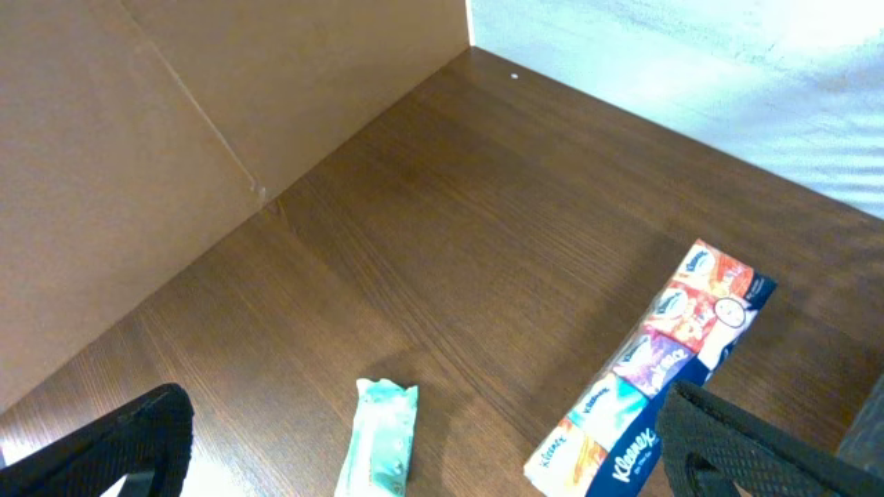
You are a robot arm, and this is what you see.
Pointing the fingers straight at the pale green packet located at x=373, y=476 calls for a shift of 5.6 cm left and 25.5 cm down.
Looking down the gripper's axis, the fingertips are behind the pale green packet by 17.5 cm.
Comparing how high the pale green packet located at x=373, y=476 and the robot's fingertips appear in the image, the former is lower.
